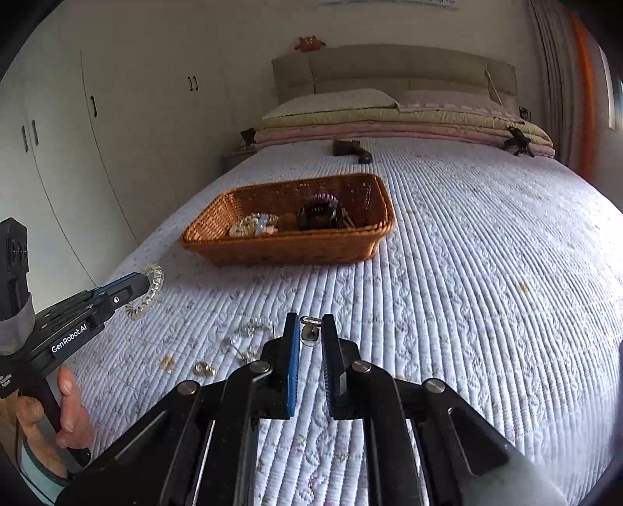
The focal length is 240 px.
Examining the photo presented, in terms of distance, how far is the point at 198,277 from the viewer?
330 mm

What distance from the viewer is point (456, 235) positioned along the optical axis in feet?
1.03

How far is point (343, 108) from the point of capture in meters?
1.01

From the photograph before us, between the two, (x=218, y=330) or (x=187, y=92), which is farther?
(x=187, y=92)

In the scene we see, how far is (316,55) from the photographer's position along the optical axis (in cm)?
124.1

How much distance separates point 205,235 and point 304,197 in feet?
0.58

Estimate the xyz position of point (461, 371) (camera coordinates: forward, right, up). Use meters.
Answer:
(0.162, 0.132, -0.098)

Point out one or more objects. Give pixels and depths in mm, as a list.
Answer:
- white quilted bedspread [467,272]: 252 mm

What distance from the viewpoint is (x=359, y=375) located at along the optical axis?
7.4cm

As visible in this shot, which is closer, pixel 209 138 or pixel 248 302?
pixel 248 302

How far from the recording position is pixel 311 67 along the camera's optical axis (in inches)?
51.14

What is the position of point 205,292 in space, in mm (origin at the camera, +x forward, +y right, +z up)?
(303, -144, -45)

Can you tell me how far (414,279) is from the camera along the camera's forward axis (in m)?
0.26

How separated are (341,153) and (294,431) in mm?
809

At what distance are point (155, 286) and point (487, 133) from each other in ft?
4.55

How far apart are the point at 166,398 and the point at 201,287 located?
277 millimetres

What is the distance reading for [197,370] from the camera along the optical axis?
0.21 m

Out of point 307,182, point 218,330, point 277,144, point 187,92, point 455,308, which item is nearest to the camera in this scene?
point 455,308
